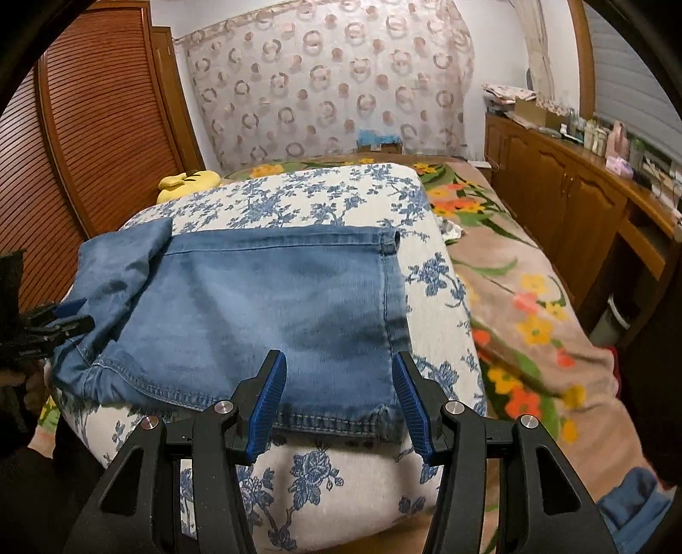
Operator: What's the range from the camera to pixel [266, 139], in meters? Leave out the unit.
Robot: 1.89
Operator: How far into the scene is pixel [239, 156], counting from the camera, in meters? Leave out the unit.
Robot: 2.00
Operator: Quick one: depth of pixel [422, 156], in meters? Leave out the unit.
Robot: 1.36
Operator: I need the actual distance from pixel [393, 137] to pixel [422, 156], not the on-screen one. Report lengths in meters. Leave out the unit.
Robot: 0.51
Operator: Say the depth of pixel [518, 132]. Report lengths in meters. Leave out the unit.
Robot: 1.14
